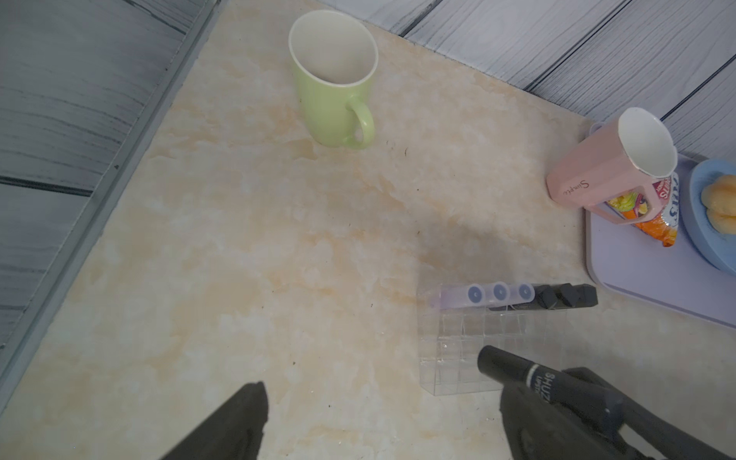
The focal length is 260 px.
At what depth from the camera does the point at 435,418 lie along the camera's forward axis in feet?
0.86

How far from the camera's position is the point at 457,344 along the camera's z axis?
0.942 feet

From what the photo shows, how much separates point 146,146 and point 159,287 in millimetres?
144

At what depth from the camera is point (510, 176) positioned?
14.50 inches

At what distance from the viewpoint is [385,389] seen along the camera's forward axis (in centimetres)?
26.1

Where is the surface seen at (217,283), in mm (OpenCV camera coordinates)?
(-150, 50, 262)

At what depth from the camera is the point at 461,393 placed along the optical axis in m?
0.27

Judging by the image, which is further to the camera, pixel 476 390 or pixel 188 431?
pixel 476 390

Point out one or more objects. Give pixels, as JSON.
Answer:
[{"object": "clear organizer", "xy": [458, 359]}]

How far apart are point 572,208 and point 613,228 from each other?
2.85 inches

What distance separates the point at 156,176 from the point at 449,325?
350 mm

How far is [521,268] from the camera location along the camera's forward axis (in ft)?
1.08

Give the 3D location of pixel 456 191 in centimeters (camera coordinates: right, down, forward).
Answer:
(11.9, -4.6, 34.5)

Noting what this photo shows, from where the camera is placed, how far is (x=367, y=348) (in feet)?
0.88

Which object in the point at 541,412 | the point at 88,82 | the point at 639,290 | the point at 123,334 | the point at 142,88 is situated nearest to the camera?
the point at 541,412

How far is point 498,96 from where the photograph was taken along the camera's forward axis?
0.41 meters

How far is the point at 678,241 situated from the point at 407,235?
1.437ft

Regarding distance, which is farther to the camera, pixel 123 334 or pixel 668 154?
pixel 668 154
